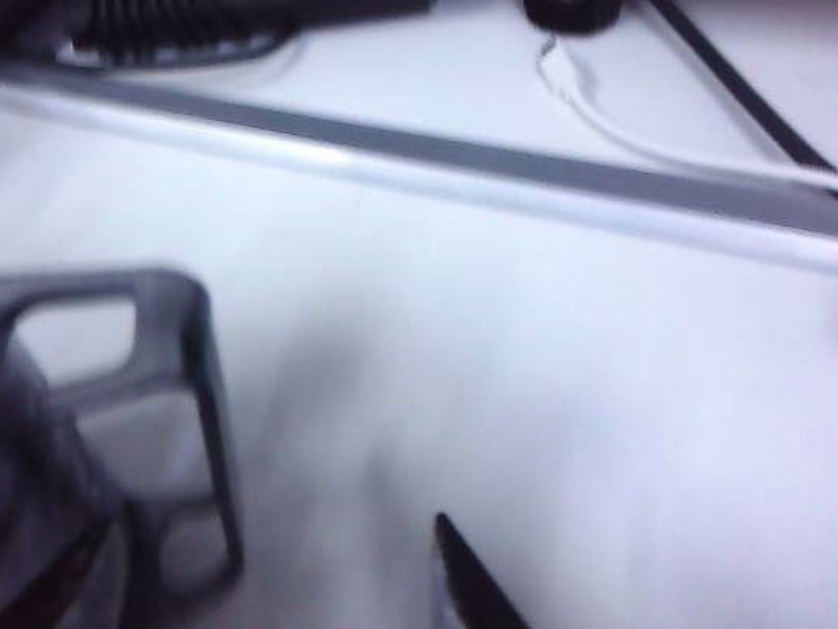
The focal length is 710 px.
the square handle seen at column 148, row 411 side relative to gripper (left/right)	Left.
forward reach from the gripper tips to the square handle seen at column 148, row 411	2.6 inches.
